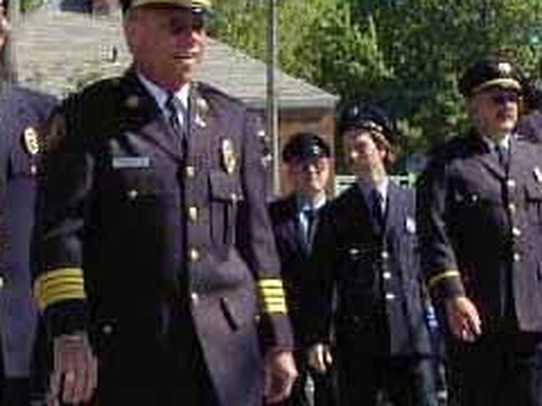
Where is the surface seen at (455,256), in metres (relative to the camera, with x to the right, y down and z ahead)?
(0.80, 0.23, 11.33)

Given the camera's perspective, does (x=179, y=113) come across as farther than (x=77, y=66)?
No

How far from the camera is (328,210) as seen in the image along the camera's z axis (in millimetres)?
13237

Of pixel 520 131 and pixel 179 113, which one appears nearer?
pixel 179 113

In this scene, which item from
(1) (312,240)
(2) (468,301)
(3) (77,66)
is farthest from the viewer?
(3) (77,66)

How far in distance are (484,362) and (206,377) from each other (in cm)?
418

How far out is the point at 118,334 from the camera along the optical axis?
24.2 ft

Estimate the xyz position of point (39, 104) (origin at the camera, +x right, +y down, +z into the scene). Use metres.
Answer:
(-0.77, -0.33, 8.61)

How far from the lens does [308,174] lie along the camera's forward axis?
1378cm

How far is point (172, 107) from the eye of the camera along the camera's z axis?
7.49 metres

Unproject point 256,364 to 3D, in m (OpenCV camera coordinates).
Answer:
(-0.04, 0.46, 7.41)

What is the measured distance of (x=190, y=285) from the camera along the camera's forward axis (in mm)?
7334

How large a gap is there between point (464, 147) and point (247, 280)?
409cm

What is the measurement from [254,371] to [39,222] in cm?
75

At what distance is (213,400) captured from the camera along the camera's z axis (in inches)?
287

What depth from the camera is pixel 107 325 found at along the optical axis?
7391mm

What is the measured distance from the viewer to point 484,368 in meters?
11.3

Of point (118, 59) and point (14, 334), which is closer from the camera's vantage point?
point (14, 334)

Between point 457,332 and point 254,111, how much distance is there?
338 centimetres

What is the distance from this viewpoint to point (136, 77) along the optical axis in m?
7.51

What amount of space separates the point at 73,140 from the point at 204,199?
410mm

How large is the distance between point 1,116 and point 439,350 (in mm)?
5412

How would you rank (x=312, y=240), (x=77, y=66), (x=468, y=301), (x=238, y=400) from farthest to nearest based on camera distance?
1. (x=77, y=66)
2. (x=312, y=240)
3. (x=468, y=301)
4. (x=238, y=400)
